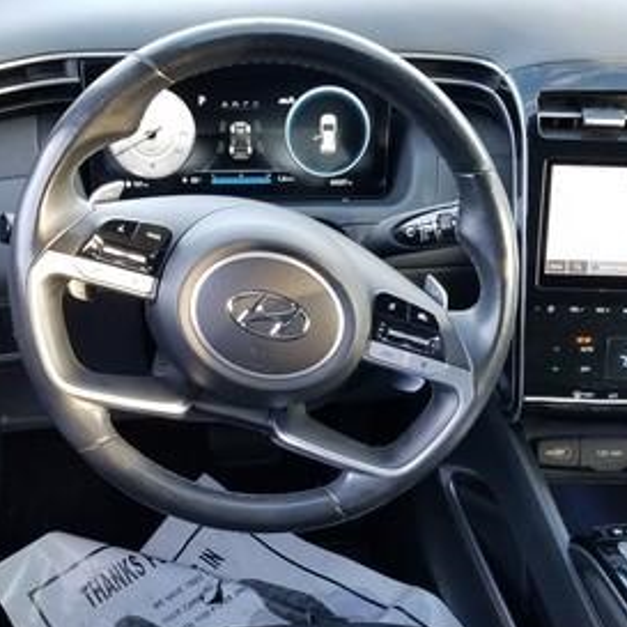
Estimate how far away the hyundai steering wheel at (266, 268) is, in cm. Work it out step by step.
Endpoints: (10, 275), (522, 275)
Actual span ≈ 38.2 cm
Apparent span = 522 - 10 = 512 px
Focal length ≈ 1100 px
Distance from the camera = focal length * actual span / apparent span = 1100 * 38.2 / 512 = 82.1 cm
